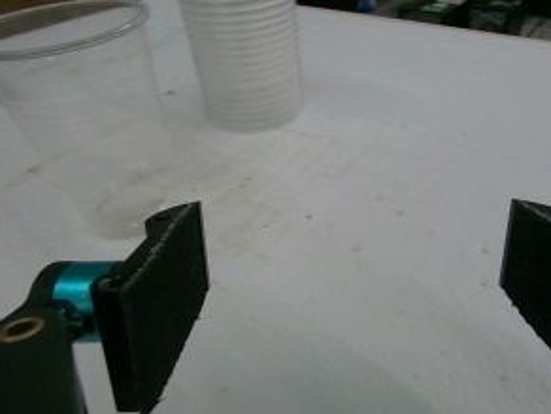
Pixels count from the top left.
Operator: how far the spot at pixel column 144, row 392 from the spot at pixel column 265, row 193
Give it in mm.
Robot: About 155 millimetres, straight-line.
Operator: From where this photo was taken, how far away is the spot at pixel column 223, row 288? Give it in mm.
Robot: Roughly 174 millimetres from the viewpoint.
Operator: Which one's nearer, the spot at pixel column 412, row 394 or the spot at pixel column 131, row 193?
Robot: I'd say the spot at pixel column 412, row 394.
